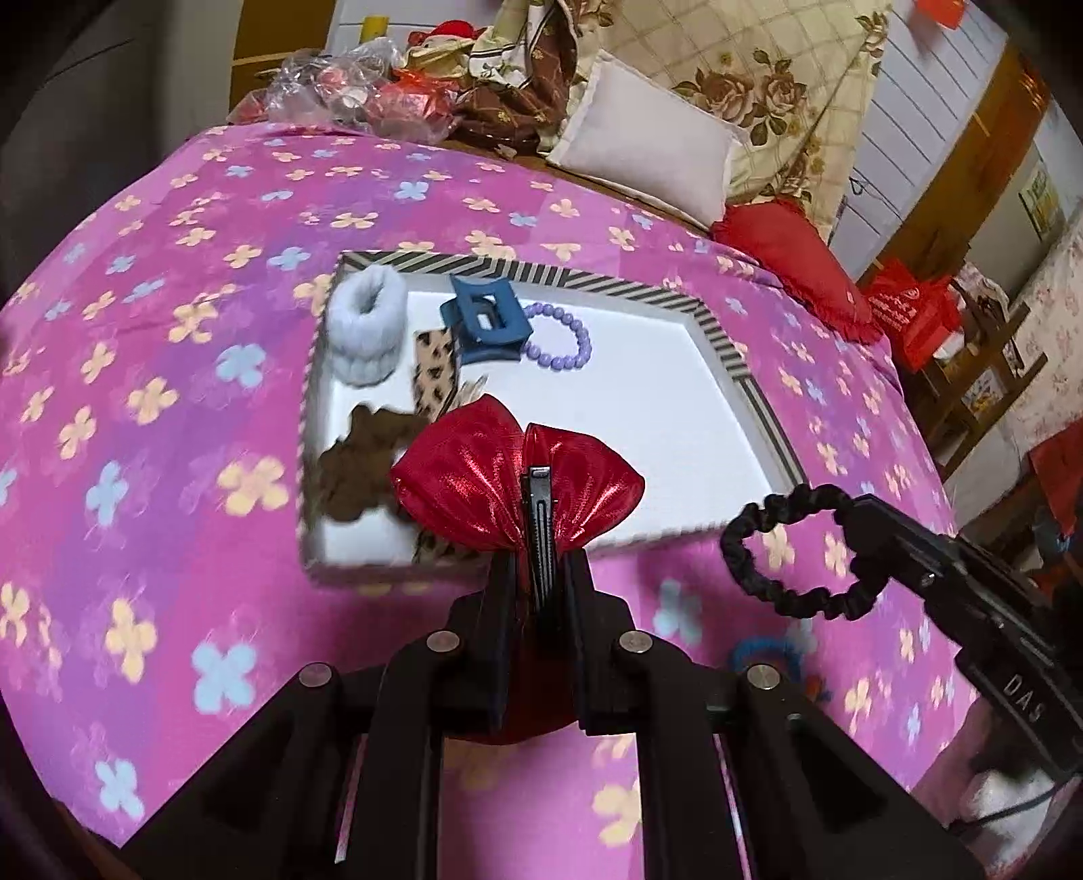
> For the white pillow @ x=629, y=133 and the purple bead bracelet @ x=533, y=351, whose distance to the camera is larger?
The white pillow.
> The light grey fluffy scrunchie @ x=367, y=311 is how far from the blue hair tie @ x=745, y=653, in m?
0.308 meters.
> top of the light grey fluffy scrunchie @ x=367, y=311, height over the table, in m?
0.052 meters.
